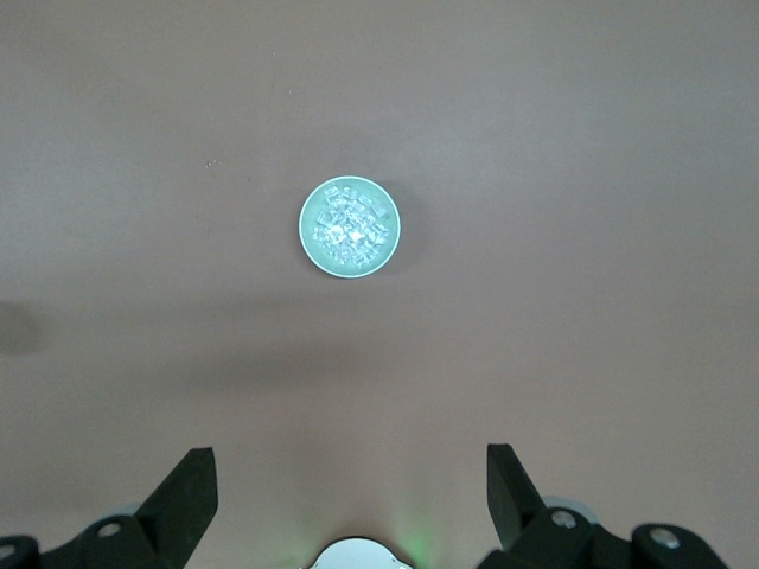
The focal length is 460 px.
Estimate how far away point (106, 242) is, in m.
0.664
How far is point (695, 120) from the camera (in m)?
0.637
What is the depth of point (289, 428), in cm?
71.3
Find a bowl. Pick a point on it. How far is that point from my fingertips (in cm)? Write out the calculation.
Where the fingertips would meet: pixel (351, 453), depth ≈ 16.4 cm
Bowl: pixel (307, 231), depth ≈ 62.8 cm
Ahead = object depth - fingertip depth = 62.8 - 16.4 = 46.4 cm
Right of the fingertips ≈ -9.1 cm
Down from the fingertips ≈ -13.4 cm
Distance = √(ahead² + right² + down²) = √(46.4² + (-9.1)² + (-13.4)²) = 49.1 cm
